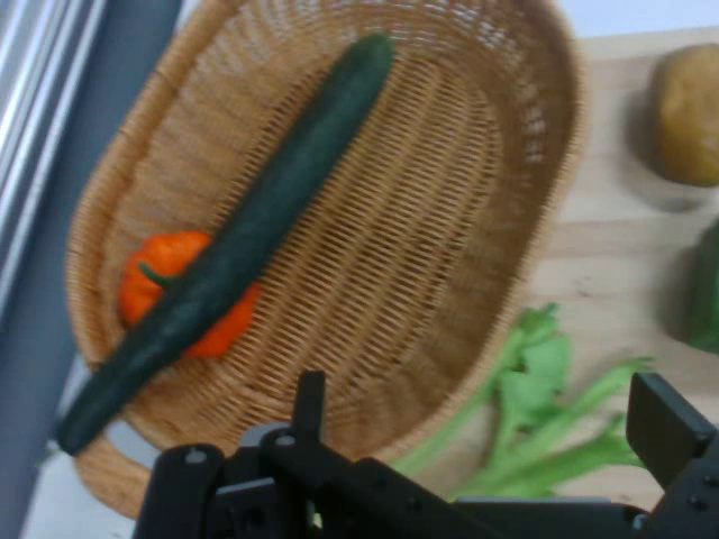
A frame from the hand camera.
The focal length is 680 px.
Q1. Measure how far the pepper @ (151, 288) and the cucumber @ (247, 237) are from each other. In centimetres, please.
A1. about 6.7 centimetres

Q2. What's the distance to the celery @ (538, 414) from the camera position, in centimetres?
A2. about 40.3 centimetres

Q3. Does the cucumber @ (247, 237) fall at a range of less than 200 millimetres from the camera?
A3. no

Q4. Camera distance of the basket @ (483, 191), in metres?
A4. about 0.452 metres

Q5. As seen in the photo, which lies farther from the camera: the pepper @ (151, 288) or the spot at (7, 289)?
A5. the spot at (7, 289)

